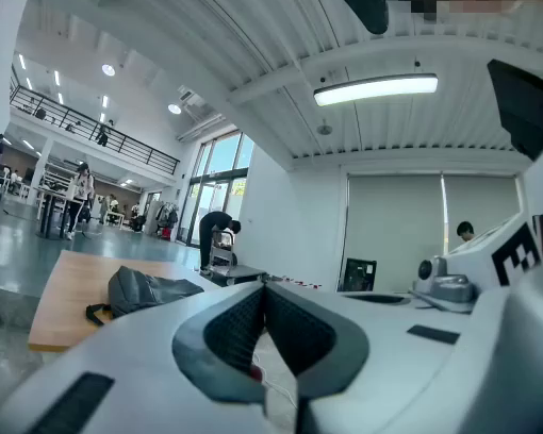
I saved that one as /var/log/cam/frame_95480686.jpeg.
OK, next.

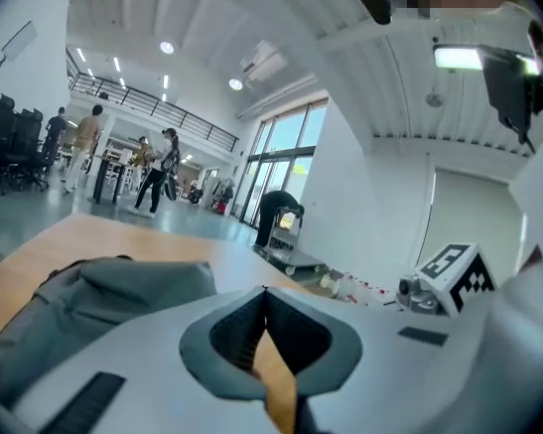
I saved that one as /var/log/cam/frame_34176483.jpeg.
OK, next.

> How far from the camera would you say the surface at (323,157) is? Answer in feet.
That's 10.2 feet.
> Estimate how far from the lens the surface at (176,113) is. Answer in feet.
Roughly 14.8 feet.
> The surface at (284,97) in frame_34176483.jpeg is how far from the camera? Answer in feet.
The camera is 14.5 feet from the surface at (284,97) in frame_34176483.jpeg.
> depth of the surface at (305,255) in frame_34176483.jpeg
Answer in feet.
About 9.0 feet from the camera.
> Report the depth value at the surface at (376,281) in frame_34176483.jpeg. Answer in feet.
I'd estimate 6.5 feet.
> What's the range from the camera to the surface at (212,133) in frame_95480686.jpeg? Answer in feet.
The depth is 18.0 feet.
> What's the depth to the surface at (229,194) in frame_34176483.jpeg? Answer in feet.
Roughly 18.8 feet from the viewpoint.
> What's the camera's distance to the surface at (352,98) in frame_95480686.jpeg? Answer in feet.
About 4.1 feet.
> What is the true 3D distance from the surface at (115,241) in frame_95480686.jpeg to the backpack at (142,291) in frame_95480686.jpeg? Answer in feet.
Looks like 14.1 feet.
